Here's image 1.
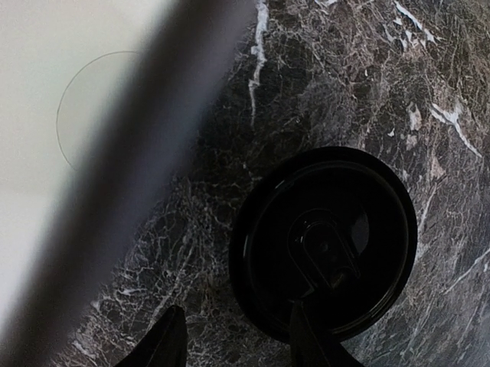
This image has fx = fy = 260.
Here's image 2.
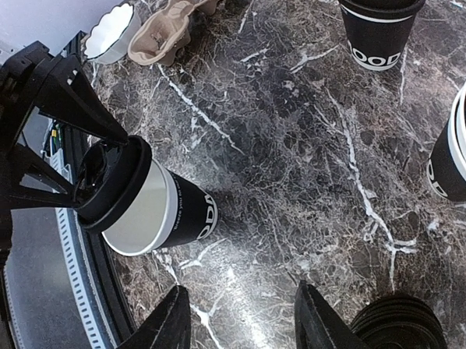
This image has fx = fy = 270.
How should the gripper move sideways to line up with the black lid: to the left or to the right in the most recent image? left
